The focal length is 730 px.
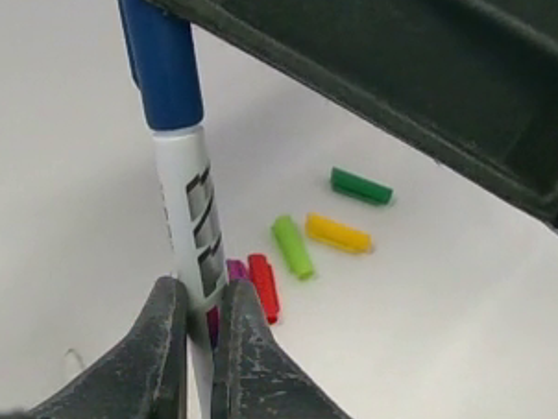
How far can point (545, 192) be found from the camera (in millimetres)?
118

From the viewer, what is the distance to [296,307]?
411 mm

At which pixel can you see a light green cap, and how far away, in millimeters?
(292, 246), 429 millimeters

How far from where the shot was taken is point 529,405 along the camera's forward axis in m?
0.406

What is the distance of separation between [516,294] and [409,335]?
85 millimetres

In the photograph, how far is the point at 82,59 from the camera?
498 millimetres

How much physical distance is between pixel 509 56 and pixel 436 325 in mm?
324

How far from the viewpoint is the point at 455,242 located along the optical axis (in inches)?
18.56

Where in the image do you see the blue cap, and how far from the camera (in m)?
[150,8], 0.120 m

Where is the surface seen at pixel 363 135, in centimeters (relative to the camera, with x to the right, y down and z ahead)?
(5.9, -5.2, 51.6)

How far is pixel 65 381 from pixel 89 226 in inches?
3.84

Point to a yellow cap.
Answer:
(339, 237)

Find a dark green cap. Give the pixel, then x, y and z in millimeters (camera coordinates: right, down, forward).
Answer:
[361, 187], at (53, -14, 472)

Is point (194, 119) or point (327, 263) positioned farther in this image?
point (327, 263)

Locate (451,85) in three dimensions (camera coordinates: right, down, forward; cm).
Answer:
(2.8, -2.0, 12.1)

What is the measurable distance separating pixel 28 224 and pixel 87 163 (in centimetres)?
5.8

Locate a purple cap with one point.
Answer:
(237, 270)

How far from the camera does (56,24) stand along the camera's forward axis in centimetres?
51.6

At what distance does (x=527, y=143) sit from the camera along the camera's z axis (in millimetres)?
123

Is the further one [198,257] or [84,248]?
[84,248]

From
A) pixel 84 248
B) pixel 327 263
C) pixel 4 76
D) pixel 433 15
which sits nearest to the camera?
pixel 433 15

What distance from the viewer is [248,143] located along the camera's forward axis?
0.484m
